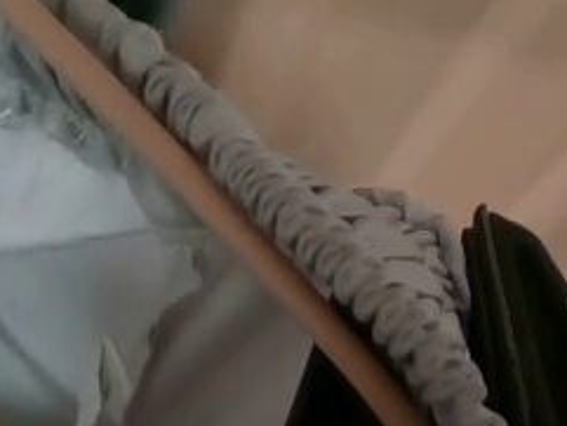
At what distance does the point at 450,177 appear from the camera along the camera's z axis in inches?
33.53

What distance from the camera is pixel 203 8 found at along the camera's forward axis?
1.960ft

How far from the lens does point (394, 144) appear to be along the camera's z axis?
789mm

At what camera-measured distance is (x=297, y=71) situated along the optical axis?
67.6cm

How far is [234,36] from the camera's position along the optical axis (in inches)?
24.66
